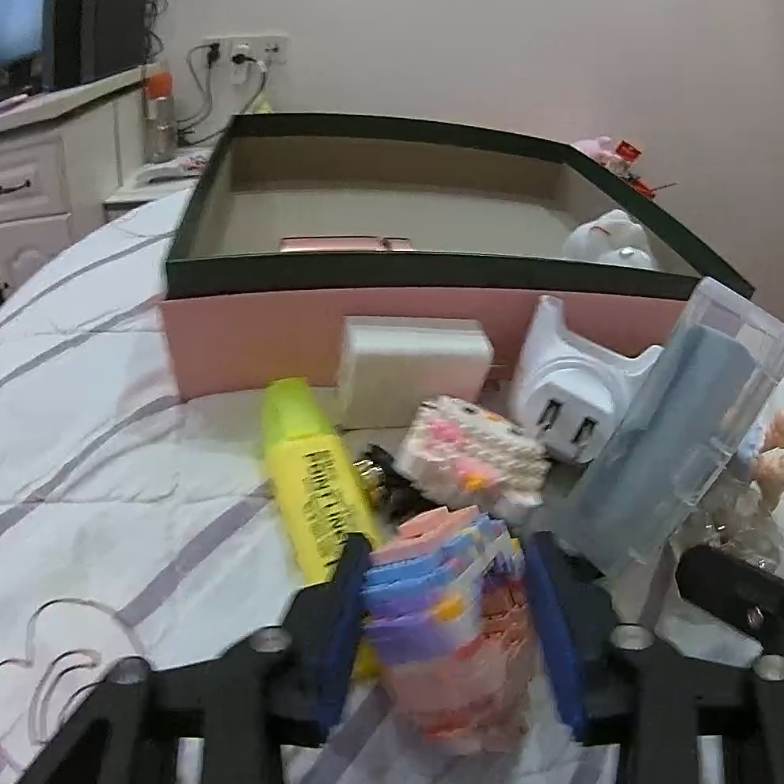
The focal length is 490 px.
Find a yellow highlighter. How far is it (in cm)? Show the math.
Position in the image: (321, 501)
Opposite edges: (273, 491), (351, 463)
Span in the image = √((351 - 273)² + (491 - 463)²) = 83 px
Physical span ≈ 2.5 cm
Depth = focal length × physical span / span in the image = 490 × 2.5 / 83 = 14.8 cm
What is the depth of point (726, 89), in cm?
109.2
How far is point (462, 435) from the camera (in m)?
0.141
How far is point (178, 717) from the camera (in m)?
0.061
